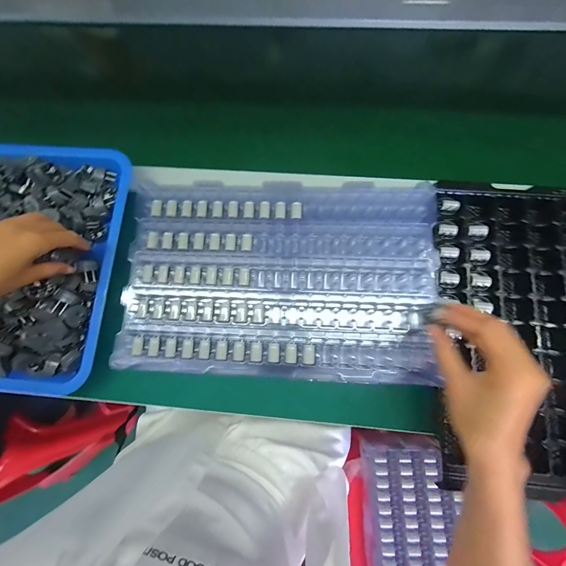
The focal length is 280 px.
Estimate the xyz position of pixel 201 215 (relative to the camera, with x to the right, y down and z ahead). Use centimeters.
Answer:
(-10.3, -8.4, 34.6)

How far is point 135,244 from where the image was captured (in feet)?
1.120

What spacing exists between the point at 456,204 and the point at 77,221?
19.82 inches

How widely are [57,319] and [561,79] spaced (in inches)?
56.03

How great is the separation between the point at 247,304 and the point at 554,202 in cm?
41.1

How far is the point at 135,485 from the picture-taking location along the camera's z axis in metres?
0.252

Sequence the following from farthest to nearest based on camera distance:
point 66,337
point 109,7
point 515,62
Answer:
point 515,62
point 109,7
point 66,337

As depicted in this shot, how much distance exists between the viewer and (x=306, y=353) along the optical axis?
1.020ft

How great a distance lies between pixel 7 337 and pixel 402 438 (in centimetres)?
61.9

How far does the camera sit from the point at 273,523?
0.331 meters

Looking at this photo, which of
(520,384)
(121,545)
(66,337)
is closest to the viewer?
(121,545)

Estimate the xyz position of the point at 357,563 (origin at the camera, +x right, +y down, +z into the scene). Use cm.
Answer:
(12.7, 47.6, 46.9)

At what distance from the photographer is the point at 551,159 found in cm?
59.3

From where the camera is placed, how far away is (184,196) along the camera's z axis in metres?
0.352

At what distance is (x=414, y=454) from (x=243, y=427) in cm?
31.6

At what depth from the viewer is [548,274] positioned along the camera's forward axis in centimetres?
34.6

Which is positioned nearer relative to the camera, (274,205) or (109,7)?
(274,205)

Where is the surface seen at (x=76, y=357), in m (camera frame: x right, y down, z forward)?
(-0.256, 0.093, 0.343)

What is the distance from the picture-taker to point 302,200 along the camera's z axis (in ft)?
1.132

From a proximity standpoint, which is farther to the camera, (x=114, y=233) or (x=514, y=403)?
(x=114, y=233)

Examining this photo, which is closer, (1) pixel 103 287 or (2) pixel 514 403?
(2) pixel 514 403

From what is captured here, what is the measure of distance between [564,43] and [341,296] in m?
1.133

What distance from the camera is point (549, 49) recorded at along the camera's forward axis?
2.702 ft
